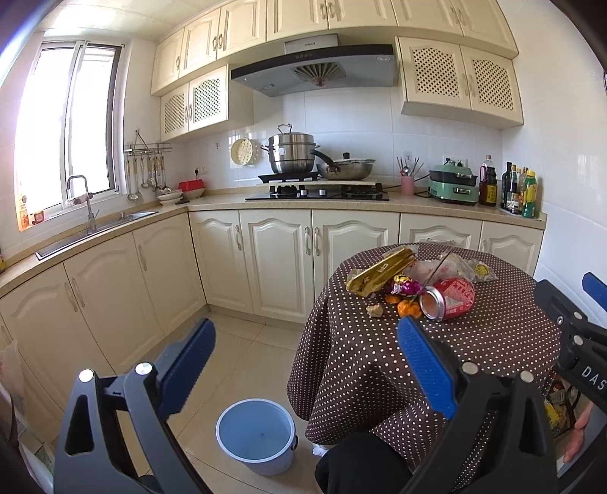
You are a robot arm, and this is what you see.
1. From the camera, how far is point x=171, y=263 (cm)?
Maybe 124 cm.
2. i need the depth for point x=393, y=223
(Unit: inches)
Point x=393, y=223 sits about 39 in away.
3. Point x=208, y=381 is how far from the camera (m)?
It's roughly 1.00 m from the lens.
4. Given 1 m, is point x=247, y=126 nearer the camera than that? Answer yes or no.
No
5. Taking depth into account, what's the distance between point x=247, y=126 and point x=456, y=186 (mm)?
Looks like 1531 mm.
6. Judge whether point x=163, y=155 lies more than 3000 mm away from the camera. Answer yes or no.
No
